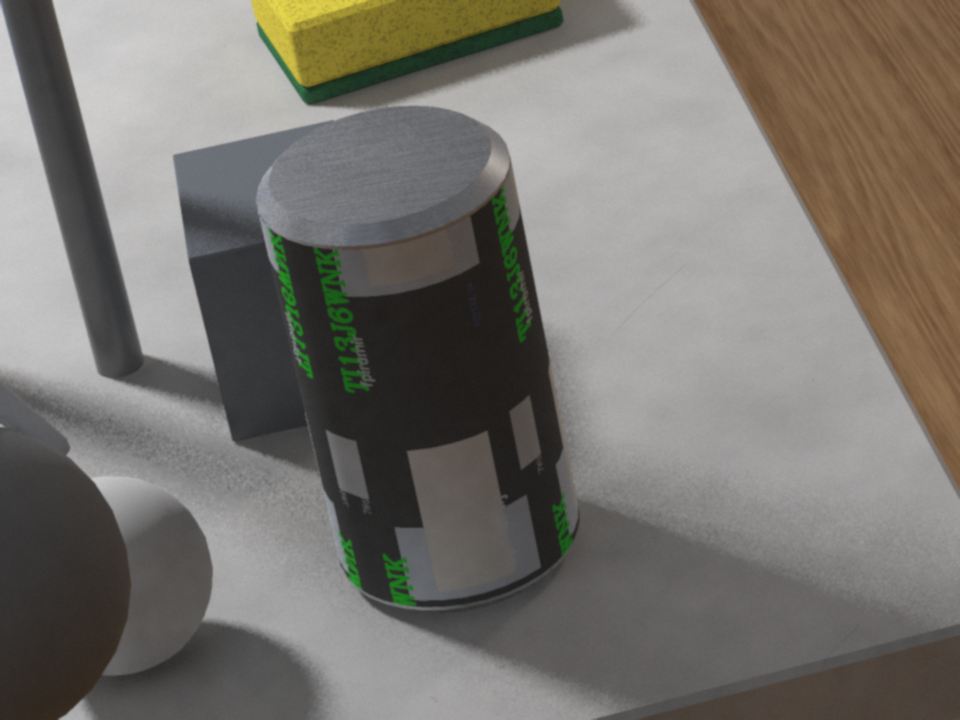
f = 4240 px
Query: How far does the camera sit from the can near (421, 356)? Give it in inches. Leave out the unit.
Result: 42.4
Query: Measure the straight-line distance from the can near (421, 356) to the spot at pixel (403, 91). Give it in inches. Leave out the unit.
Result: 12.0
Query: How far apart are the spot at pixel (740, 486) and the spot at pixel (181, 196) in real space, point to point? Give it in inches. Leave out the unit.
Result: 7.3
Query: How far away from the viewer does the spot at pixel (873, 703) sit? Give it in inches. Leave out the unit.
Result: 42.8
Query: What is the true 3D distance from the spot at pixel (873, 703) to the spot at pixel (263, 389)? Give it in inches. Leave out the unit.
Result: 8.5
Query: What is the true 3D distance from the spot at pixel (216, 542) to the spot at pixel (345, 318)? Give it in inches. Leave out the unit.
Result: 4.8
Query: please estimate depth for the spot at pixel (345, 318)
Give it in inches. Leave out the unit.
Result: 42.2
